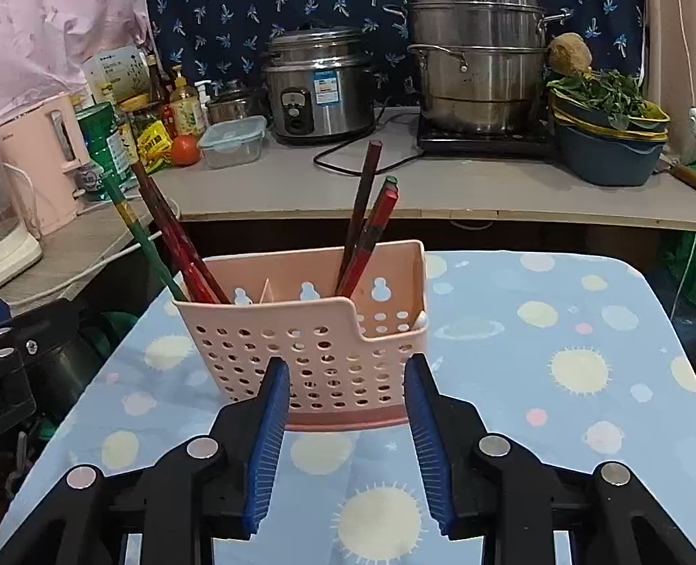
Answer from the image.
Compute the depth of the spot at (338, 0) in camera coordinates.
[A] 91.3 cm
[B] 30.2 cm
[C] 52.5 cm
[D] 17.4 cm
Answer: A
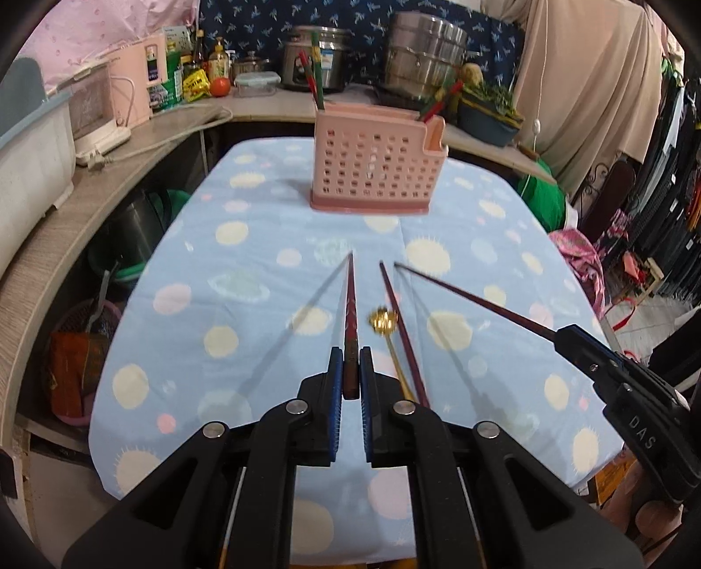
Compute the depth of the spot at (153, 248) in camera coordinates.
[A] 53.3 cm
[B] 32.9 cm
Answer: A
